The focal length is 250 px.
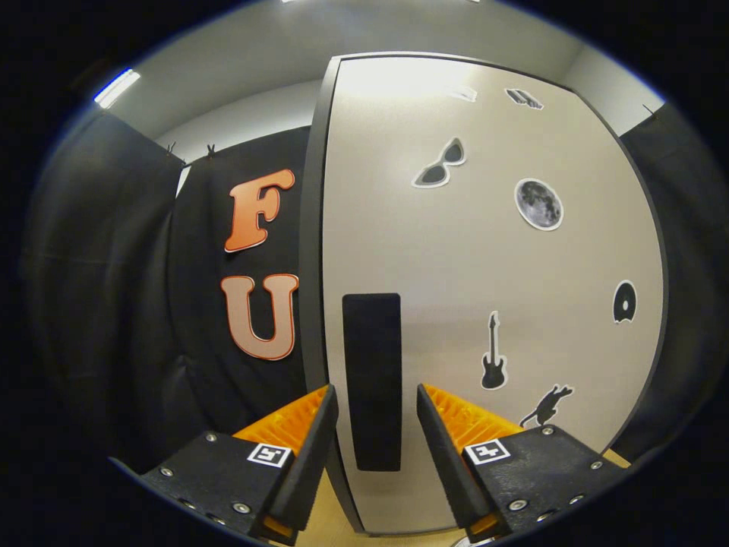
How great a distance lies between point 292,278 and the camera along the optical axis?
72.4cm

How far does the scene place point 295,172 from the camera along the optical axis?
30.89 inches

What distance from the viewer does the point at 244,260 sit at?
76.0 centimetres

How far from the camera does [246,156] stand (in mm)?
822

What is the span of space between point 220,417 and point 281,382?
0.375m

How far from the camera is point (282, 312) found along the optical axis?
0.718 m

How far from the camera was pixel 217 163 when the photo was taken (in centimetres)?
82.8

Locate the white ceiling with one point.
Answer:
(251, 61)

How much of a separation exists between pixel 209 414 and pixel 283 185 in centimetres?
101.7

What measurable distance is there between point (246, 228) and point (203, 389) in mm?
704

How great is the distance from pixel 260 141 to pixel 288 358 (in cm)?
95.2

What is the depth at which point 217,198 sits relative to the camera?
0.806m

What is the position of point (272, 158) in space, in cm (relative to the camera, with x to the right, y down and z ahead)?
(-35.2, -50.1, 80.6)

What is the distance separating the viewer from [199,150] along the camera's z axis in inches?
37.98

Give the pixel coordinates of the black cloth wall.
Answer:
(115,289)

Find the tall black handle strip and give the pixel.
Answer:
(371,380)

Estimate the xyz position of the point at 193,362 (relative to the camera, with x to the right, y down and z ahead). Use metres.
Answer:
(-0.646, 0.364, 0.708)
